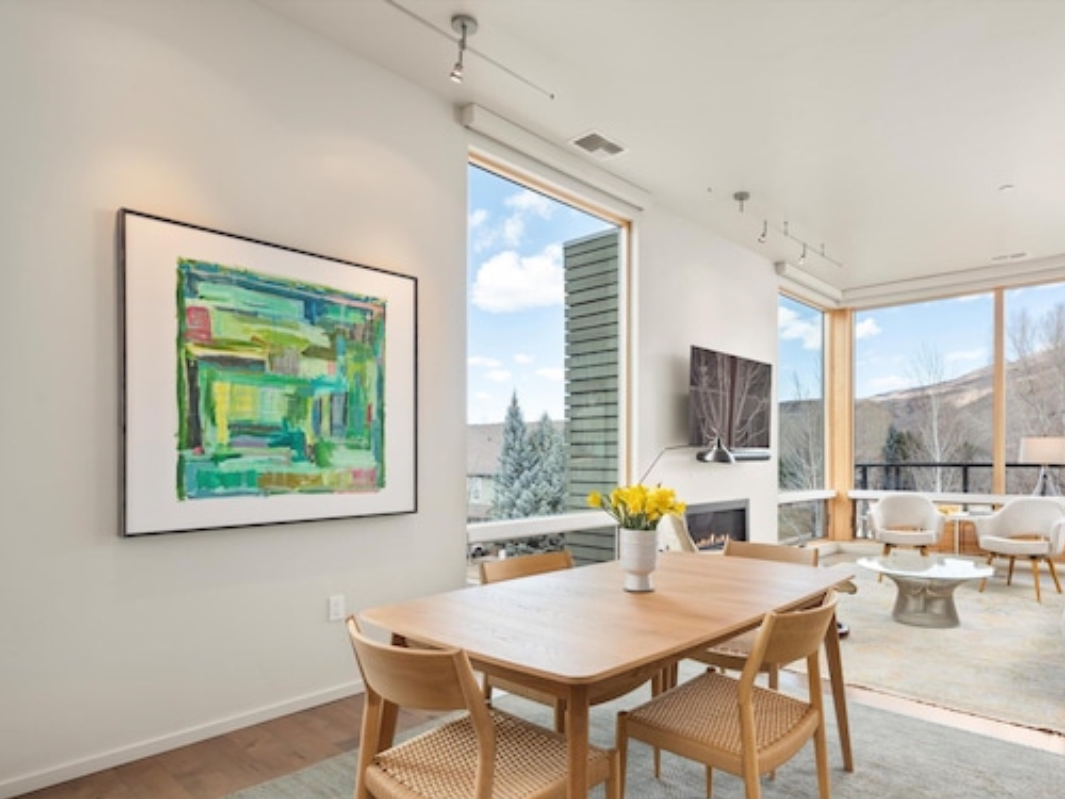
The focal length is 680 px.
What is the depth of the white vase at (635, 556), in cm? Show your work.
Opposite edges: (638, 529), (638, 592)
Physical size: about 20.1 cm
Size in the image = 592 - 529 = 63 px
Depth = focal length * physical size / size in the image = 680 * 20.1 / 63 = 217.0 cm
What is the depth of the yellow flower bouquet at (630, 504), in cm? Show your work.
Opposite edges: (588, 505), (686, 505)
Physical size: about 30.8 cm
Size in the image = 686 - 588 = 98 px
Depth = focal length * physical size / size in the image = 680 * 30.8 / 98 = 213.7 cm
